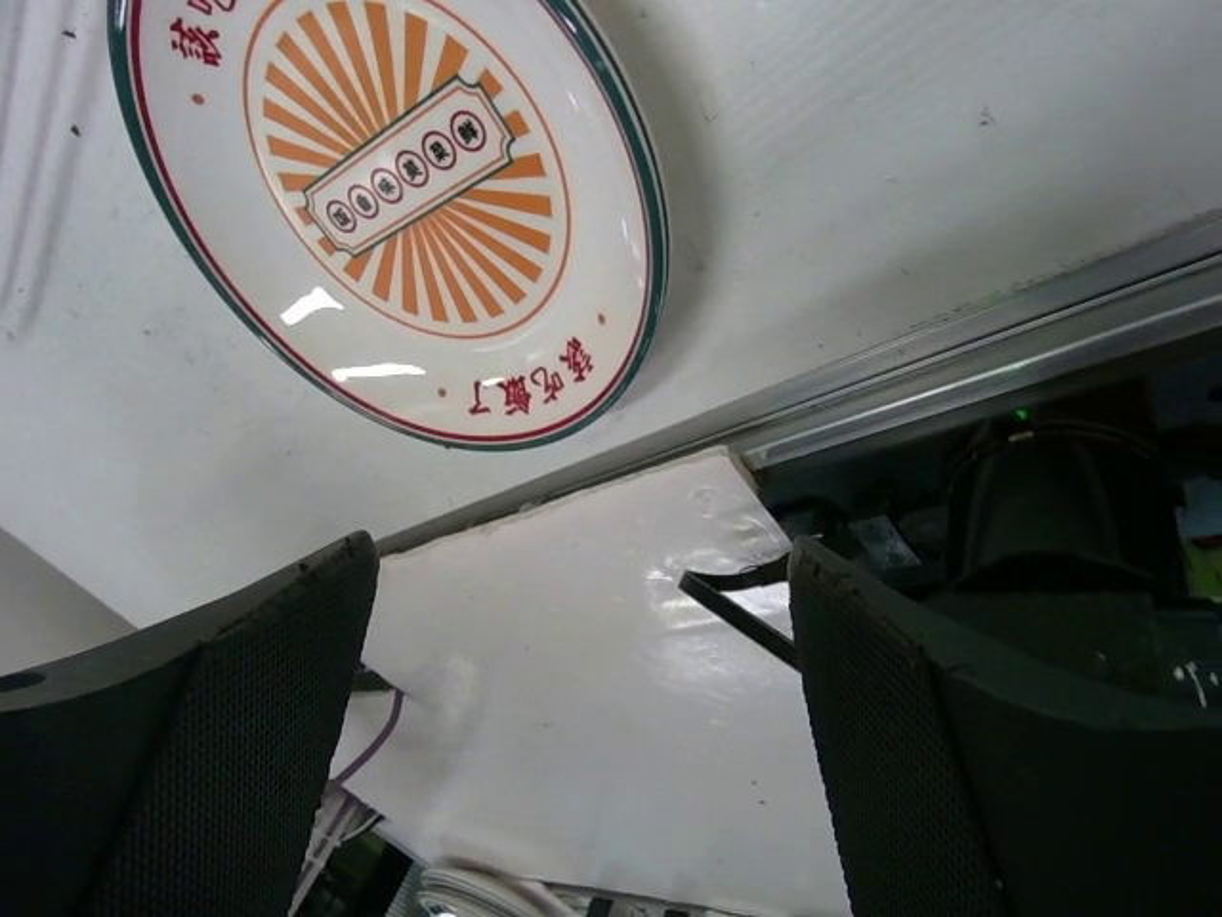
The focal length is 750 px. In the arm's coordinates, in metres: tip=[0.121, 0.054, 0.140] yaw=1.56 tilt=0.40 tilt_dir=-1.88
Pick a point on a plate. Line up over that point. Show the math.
Plate: at (413, 186)
Spot straight below the gripper: (749, 251)
Offset right in the picture ≈ -0.117 m
Offset up in the picture ≈ 0.007 m
Picture right, in the arm's axes = (cos(yaw), sin(yaw)) = (cos(1.56), sin(1.56)) = (0.011, 1.000)
Picture up, in the arm's axes = (-sin(yaw), cos(yaw)) = (-1.000, 0.011)
Move = offset right * picture right + offset up * picture up = -0.117 * (0.011, 1.000) + 0.007 * (-1.000, 0.011) = (-0.008, -0.117) m
Goal = tip + move = (0.121, 0.054) + (-0.008, -0.117) = (0.113, -0.063) m
Distance to move = sqrt((-0.008)^2 + (-0.117)^2) = 0.117 m
Lined up before moving (within 0.02 m)? 0.117 >= 0.02, so no
